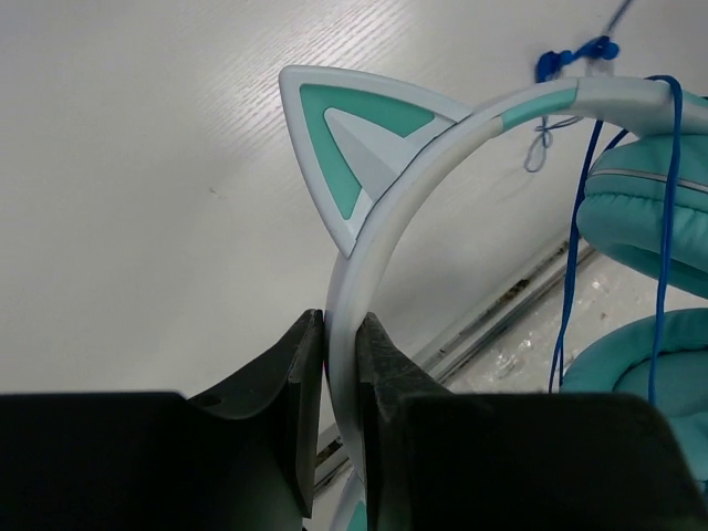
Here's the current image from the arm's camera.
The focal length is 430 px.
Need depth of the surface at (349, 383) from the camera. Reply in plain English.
0.122 m from the camera.
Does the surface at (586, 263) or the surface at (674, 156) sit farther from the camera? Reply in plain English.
The surface at (586, 263) lies farther out.
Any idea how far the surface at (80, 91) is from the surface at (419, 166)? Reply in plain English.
About 0.290 m apart.
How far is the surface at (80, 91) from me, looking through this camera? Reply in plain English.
About 0.294 m from the camera.
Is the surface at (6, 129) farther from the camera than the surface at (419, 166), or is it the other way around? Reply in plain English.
Looks like the surface at (6, 129).
